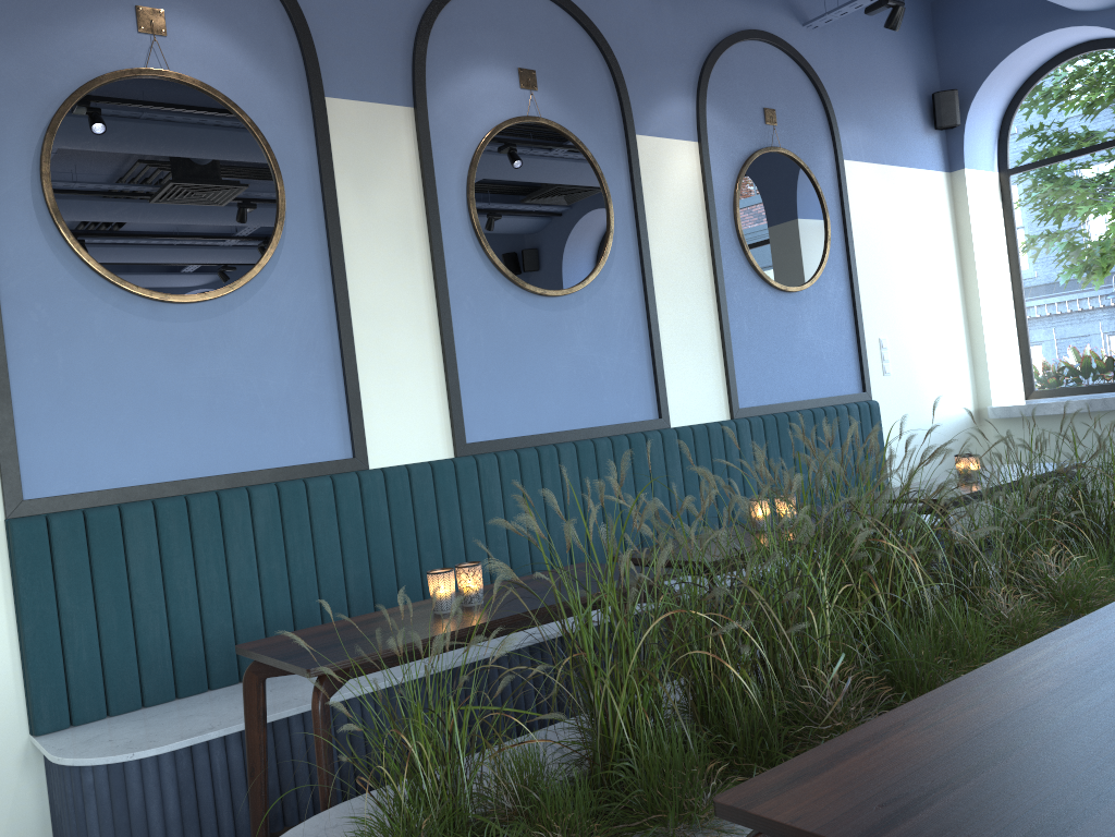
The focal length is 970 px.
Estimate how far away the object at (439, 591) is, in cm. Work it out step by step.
Edges: (439, 568), (446, 615)
Real size ≈ 13.4 cm
Size in pixels = sqrt((446 - 439)^2 + (615 - 568)^2) = 48 px
Distance = focal length * real size / size in pixels = 970 * 13.4 / 48 = 270.8 cm
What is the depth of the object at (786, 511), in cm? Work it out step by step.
Edges: (785, 497), (785, 522)
Real size ≈ 9.5 cm
Size in pixels = 522 - 497 = 25 px
Distance = focal length * real size / size in pixels = 970 * 9.5 / 25 = 368.6 cm
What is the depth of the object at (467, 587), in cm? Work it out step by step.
Edges: (468, 562), (472, 607)
Real size ≈ 13.1 cm
Size in pixels = sqrt((472 - 468)^2 + (607 - 562)^2) = 45 px
Distance = focal length * real size / size in pixels = 970 * 13.1 / 45 = 282.4 cm
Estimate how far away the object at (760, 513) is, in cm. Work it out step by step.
Edges: (760, 499), (760, 528)
Real size ≈ 11.1 cm
Size in pixels = 528 - 499 = 29 px
Distance = focal length * real size / size in pixels = 970 * 11.1 / 29 = 371.3 cm
